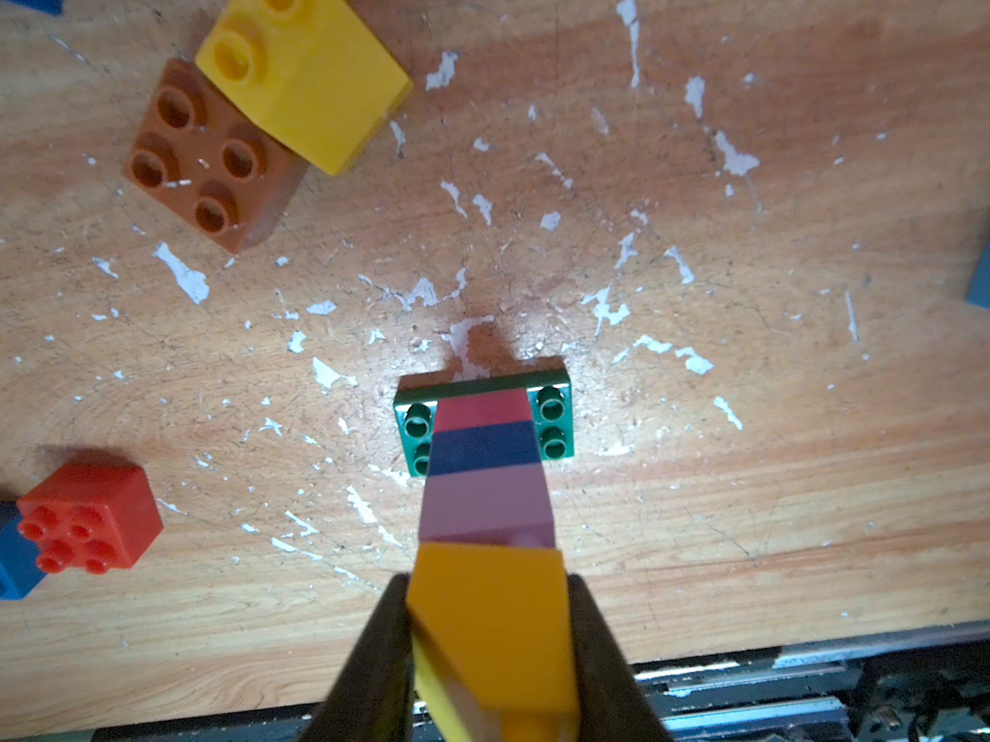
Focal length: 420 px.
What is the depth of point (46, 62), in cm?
11.2
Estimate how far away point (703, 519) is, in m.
0.184
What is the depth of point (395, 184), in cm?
12.6
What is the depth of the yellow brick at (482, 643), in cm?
7.4
